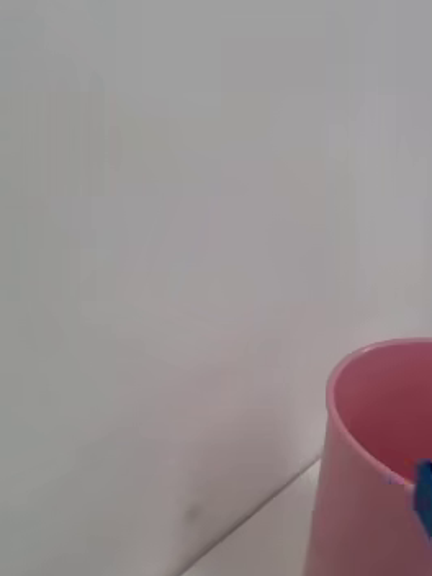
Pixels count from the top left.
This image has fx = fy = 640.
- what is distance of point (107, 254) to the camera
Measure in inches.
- 13.3 in.
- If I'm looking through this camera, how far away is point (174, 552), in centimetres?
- 48.6 cm.
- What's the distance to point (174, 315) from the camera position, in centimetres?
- 39.4 cm.
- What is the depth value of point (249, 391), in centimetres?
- 49.1 cm.
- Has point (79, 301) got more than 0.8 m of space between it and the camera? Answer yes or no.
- No.
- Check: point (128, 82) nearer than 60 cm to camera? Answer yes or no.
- Yes.
